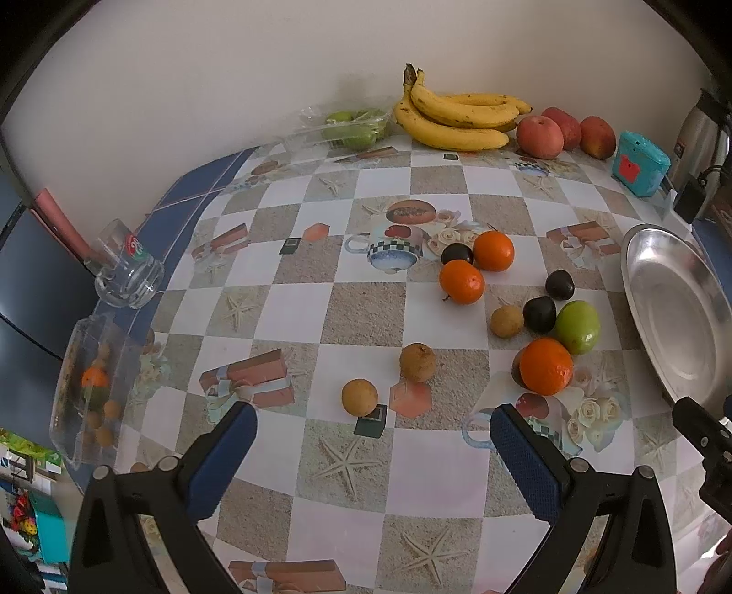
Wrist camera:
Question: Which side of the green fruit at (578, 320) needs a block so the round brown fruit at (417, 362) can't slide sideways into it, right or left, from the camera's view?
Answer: left

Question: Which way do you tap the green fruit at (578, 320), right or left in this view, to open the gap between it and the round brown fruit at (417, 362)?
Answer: right

